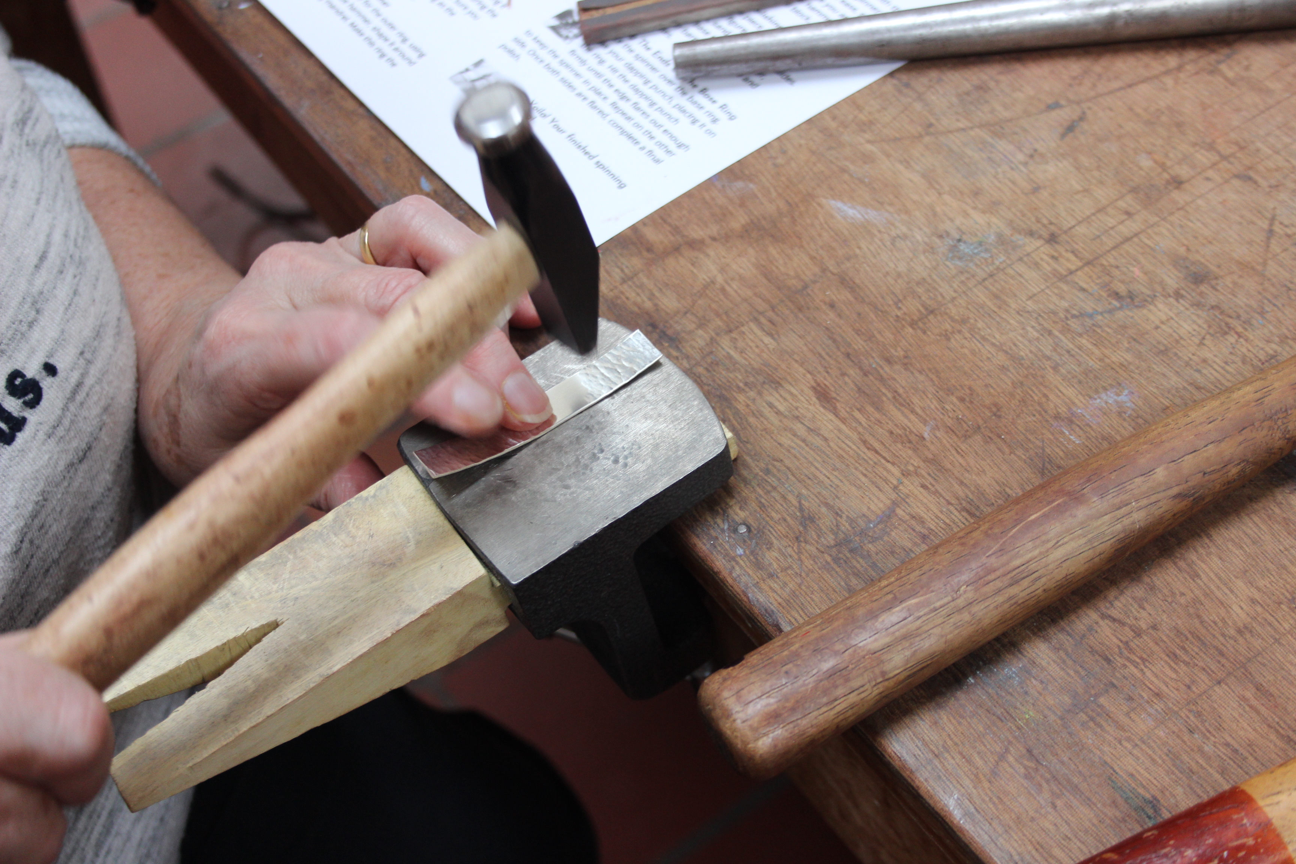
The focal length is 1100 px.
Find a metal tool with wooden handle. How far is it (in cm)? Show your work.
Location: (341, 410)
Edge pixels: (71, 669), (564, 187)
Size in the image = sqrt((564 - 71)^2 + (669 - 187)^2) = 689 px
Real size: about 20.0 cm
Distance = focal length * real size / size in the image = 1100 * 20.0 / 689 = 31.9 cm
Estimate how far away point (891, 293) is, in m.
0.43
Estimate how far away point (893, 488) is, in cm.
38.5
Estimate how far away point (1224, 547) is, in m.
0.36
